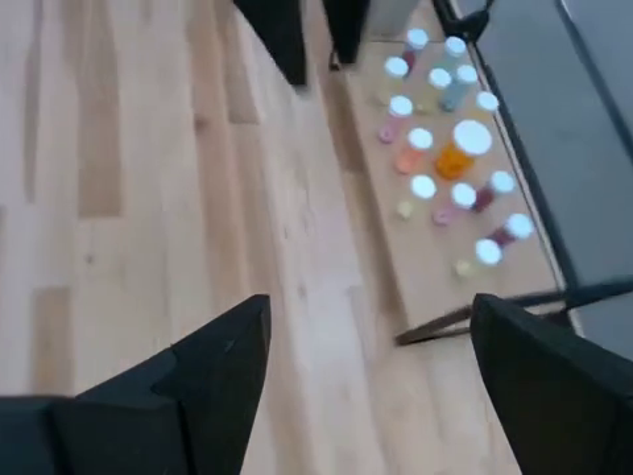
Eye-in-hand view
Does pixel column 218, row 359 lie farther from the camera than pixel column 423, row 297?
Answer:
nope
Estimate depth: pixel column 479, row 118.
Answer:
About 574 mm from the camera.
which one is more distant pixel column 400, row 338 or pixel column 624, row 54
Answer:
Probably pixel column 624, row 54.
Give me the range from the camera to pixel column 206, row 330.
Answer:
Somewhere near 83 mm.
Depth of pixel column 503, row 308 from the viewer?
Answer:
It's 93 mm away.
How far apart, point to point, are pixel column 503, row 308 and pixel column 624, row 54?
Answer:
Around 2817 mm.
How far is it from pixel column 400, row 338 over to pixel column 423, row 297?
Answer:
Somewhere around 57 mm.
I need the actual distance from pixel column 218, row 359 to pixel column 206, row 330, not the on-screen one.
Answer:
Around 13 mm.
